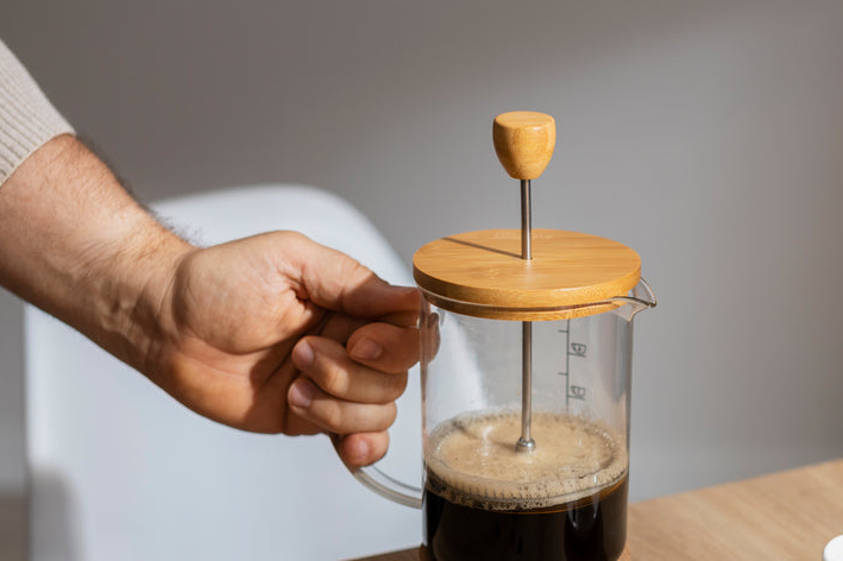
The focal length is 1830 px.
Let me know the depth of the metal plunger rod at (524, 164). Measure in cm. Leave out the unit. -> 83.7
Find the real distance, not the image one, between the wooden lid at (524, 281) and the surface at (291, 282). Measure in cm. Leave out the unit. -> 21.6
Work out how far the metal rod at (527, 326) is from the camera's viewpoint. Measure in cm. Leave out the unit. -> 84.3
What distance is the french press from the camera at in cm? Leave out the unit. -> 85.7
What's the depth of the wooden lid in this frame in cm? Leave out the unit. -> 80.9
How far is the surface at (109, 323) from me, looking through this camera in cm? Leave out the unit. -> 103.8
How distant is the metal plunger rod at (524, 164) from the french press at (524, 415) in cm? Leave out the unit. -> 11.6
